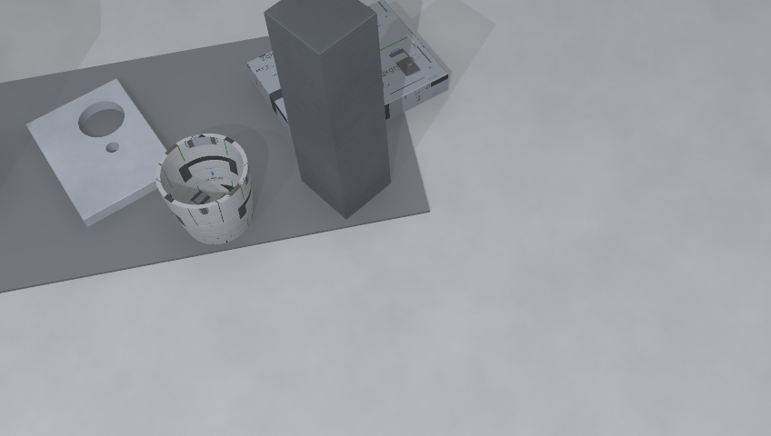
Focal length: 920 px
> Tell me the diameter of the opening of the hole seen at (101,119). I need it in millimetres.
~38 mm.
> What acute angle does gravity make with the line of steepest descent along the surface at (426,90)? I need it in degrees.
~1°.
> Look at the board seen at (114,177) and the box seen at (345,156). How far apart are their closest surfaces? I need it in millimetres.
~97 mm.
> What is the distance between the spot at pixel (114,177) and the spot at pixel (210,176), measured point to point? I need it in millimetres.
~79 mm.
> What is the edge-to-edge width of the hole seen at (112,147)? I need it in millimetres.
~11 mm.
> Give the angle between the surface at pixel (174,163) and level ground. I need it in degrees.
~86°.
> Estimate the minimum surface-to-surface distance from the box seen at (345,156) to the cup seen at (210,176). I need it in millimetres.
~36 mm.
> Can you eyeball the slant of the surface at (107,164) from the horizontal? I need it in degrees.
~0°.
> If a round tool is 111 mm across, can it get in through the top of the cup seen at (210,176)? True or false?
False.
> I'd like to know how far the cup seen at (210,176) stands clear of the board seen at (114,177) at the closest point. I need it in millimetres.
~23 mm.
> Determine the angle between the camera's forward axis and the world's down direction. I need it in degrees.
~33°.
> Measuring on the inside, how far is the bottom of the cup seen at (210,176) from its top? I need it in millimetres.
~54 mm.
